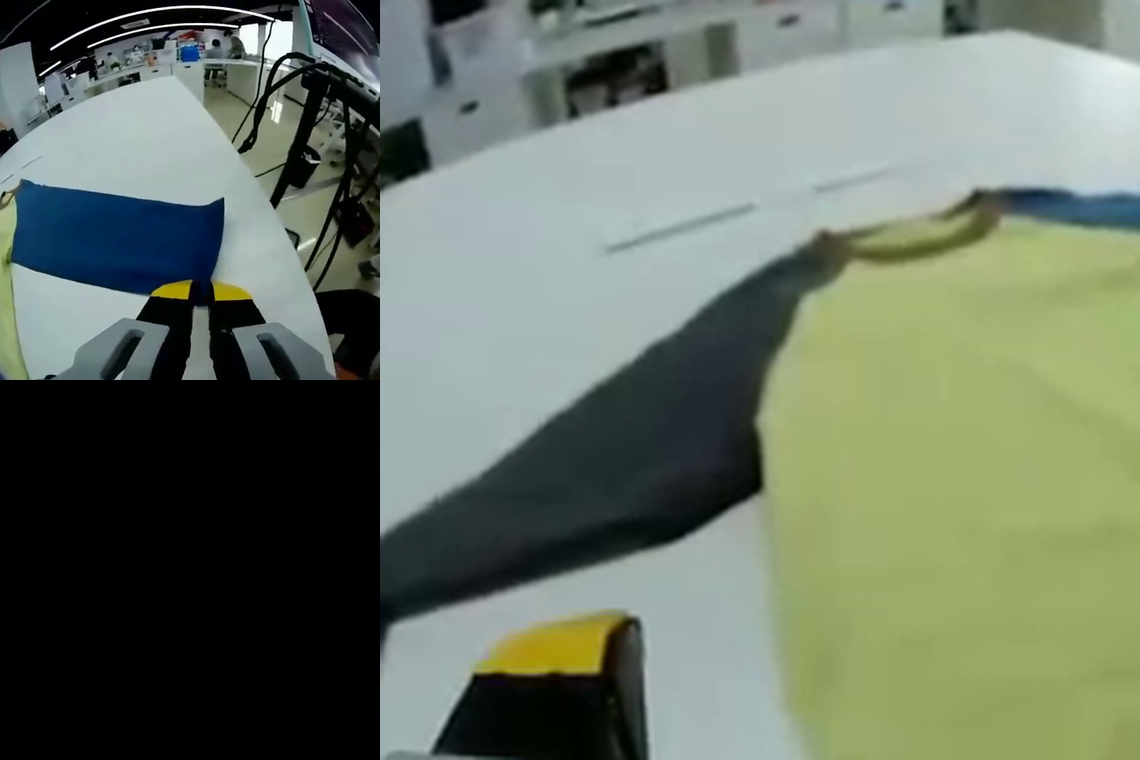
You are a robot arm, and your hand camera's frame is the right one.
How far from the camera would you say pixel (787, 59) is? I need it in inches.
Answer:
approximately 89.5 in
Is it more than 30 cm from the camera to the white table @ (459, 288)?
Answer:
yep
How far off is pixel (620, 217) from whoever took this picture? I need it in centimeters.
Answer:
approximately 60.0 cm
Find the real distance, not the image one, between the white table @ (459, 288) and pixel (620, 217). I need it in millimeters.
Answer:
approximately 162 mm
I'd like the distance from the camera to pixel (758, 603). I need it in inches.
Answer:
approximately 9.8 in
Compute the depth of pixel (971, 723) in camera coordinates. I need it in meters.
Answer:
approximately 0.187 m
